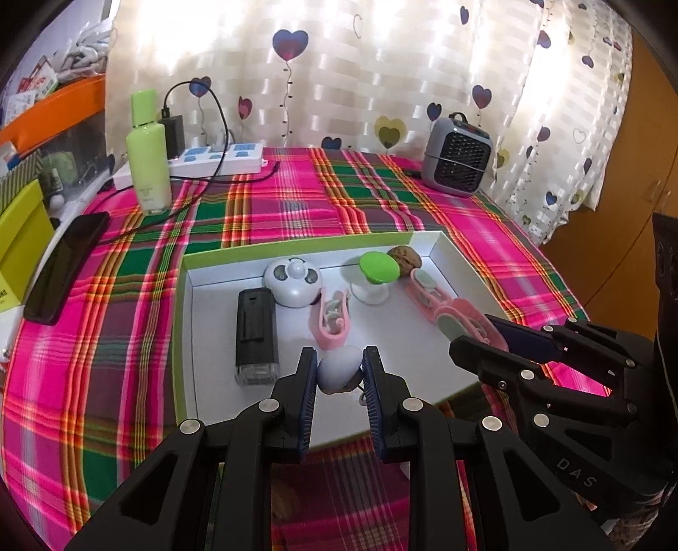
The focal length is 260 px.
The green-walled white box or the round white gadget: which one is nearer the camera? the green-walled white box
how wide would u say the round white gadget is
(Unit: millimetres) Spell it out. forty-four millimetres
So which is further, the walnut or the power strip? the power strip
Please determine how far apart the green-walled white box located at (182, 331) and the green bottle located at (147, 161) are. (Unit: millimetres) Spell it out. two hundred three millimetres
Where along the depth axis is the small grey heater, counting from the camera? (Unit: millimetres) Spell it out. three hundred fifty-four millimetres
Tell me the distance between the round white gadget located at (293, 282) and the power strip located at (243, 162). (Unit: millimetres) Spell it out. two hundred forty-three millimetres
